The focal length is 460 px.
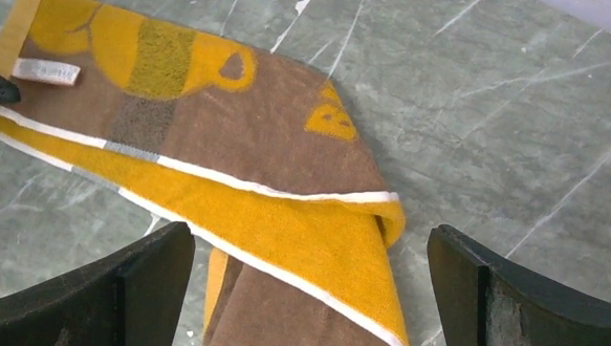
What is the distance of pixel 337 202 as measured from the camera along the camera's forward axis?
293 mm

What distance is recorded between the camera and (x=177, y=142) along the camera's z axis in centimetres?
34.5

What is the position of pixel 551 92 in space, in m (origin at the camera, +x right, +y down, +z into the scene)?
(0.176, -0.057, 0.316)

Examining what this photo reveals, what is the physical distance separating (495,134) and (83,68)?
32.5 centimetres

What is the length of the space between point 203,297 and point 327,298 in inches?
3.75

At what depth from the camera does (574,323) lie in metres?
0.062

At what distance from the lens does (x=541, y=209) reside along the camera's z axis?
0.298 meters

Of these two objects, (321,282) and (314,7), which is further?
(314,7)

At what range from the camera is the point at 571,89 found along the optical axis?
1.030 ft

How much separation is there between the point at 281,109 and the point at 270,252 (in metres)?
0.105

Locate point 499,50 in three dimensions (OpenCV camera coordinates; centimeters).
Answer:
(14.4, -9.0, 33.0)

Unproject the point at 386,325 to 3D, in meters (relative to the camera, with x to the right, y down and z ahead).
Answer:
(0.048, 0.091, 0.268)

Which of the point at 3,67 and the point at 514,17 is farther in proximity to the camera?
the point at 3,67

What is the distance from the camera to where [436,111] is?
0.326 m

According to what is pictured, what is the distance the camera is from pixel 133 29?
0.372 meters

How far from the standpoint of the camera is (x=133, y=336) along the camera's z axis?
0.105 metres

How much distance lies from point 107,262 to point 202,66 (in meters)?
0.264

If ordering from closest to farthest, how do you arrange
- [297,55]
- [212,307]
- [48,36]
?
1. [212,307]
2. [297,55]
3. [48,36]

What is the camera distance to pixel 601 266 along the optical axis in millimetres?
284

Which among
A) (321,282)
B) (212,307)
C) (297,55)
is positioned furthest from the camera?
(297,55)

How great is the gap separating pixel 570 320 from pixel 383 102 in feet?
0.920

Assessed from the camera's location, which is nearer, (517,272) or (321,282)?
(517,272)

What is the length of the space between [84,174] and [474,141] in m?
0.294
